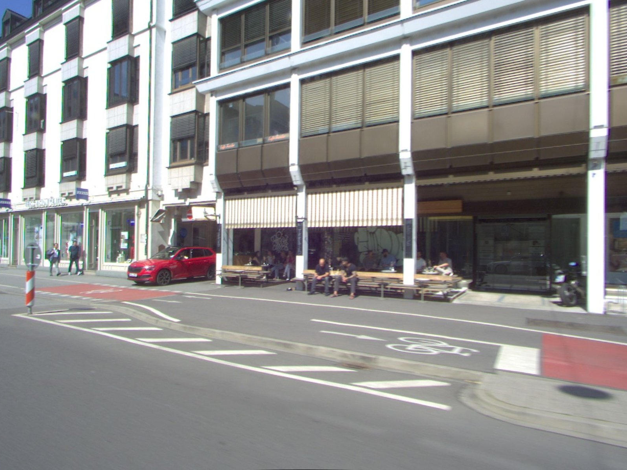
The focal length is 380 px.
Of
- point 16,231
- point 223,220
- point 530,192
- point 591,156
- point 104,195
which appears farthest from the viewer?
point 16,231

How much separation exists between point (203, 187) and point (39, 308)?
8804mm

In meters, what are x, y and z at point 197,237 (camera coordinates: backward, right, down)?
(-20.30, -6.20, 0.11)

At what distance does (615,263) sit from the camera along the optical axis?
12.4 meters

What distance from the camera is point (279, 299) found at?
11.4 meters

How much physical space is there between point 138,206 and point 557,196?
17.0 meters

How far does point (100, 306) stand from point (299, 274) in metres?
6.52

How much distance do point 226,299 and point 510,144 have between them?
8.82m

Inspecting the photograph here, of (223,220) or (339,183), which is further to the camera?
(223,220)

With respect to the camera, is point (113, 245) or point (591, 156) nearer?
point (591, 156)

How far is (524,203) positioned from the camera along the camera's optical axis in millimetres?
13043

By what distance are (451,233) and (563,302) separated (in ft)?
13.9

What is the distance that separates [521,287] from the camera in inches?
607

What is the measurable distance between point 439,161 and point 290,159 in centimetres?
513

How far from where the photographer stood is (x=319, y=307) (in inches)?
391

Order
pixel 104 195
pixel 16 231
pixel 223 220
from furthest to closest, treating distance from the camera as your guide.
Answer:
pixel 16 231 > pixel 104 195 > pixel 223 220

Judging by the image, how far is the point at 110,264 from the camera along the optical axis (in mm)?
19332

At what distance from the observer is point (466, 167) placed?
11302mm

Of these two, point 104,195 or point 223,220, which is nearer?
point 223,220

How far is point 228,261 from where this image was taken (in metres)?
16.2

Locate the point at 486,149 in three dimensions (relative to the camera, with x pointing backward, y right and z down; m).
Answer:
(-10.66, 4.71, -2.23)

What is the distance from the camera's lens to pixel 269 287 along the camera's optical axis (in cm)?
1463

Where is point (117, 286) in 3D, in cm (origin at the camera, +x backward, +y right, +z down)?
(-1444, -748, 190)
